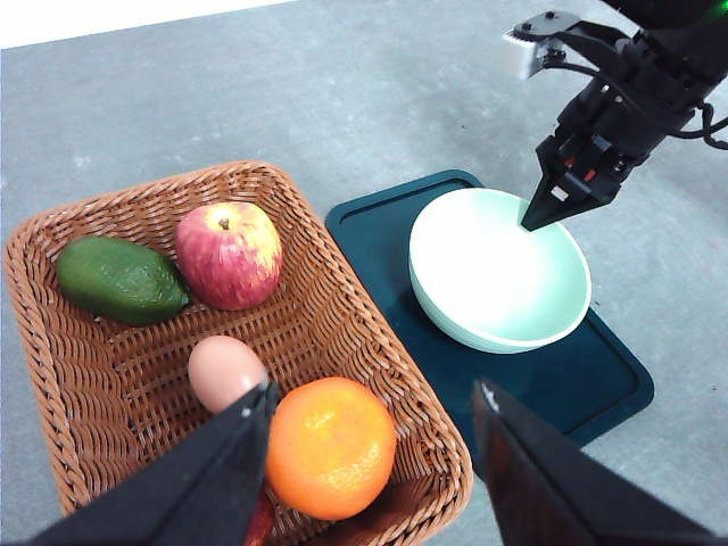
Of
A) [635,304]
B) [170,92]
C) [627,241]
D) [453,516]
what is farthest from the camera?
[170,92]

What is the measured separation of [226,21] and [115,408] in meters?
0.507

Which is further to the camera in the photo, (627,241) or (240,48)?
(240,48)

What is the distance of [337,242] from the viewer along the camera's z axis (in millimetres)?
449

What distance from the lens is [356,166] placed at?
514 mm

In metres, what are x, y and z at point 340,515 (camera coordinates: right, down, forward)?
(-0.020, 0.132, 0.280)

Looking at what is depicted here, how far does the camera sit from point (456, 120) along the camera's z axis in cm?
58.0

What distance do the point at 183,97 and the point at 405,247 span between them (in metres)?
0.292

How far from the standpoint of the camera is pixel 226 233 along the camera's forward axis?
0.340m

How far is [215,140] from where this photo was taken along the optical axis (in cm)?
51.1

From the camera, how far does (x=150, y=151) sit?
19.26 inches

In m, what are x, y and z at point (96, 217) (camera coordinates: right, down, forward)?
(-0.199, -0.038, 0.367)

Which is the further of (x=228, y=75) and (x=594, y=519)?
(x=228, y=75)

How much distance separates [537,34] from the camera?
320mm

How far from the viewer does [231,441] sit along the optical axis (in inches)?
3.78

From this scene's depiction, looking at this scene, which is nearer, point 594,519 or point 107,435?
point 594,519

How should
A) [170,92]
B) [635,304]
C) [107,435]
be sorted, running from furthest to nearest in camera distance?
[170,92] → [635,304] → [107,435]

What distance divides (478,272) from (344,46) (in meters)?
0.367

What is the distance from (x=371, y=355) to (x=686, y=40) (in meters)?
0.256

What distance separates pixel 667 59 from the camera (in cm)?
29.5

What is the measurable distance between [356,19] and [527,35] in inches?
16.57

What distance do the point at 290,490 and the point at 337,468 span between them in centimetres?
2.8

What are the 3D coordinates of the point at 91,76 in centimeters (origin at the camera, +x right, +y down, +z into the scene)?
(-30.1, -20.5, 54.4)
